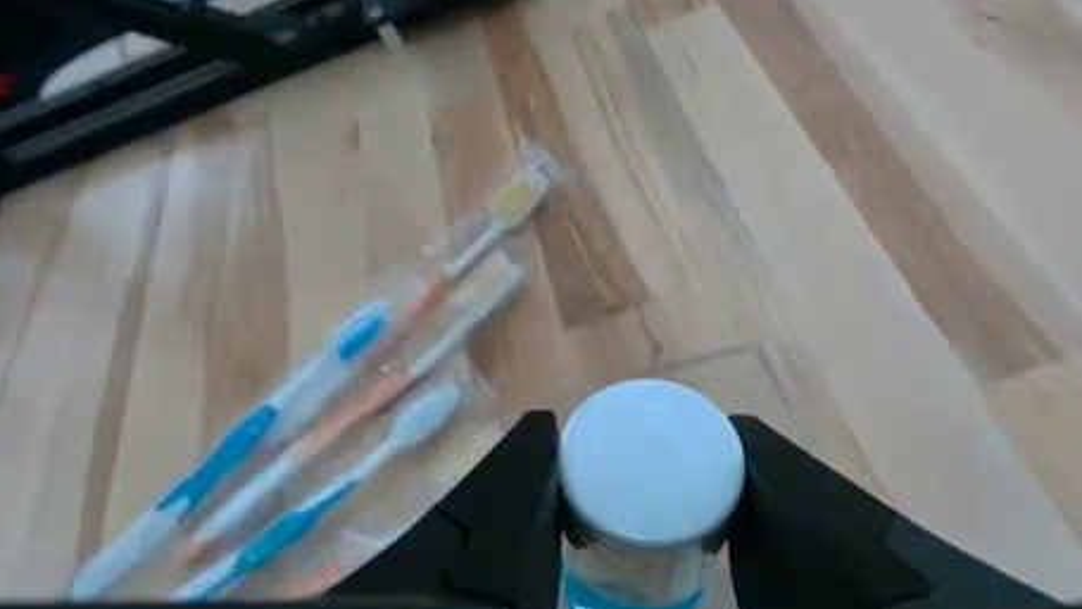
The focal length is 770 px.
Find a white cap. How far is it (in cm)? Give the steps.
Location: (650, 455)
Edges: (562, 463), (743, 463)
Size in the image = 743 − 562 = 181 px
True size ≈ 2.1 cm
Depth = focal length × true size ÷ size in the image = 770 × 2.1 ÷ 181 = 8.9 cm
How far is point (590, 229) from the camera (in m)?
0.357
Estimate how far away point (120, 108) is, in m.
0.531
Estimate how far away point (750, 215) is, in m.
0.334
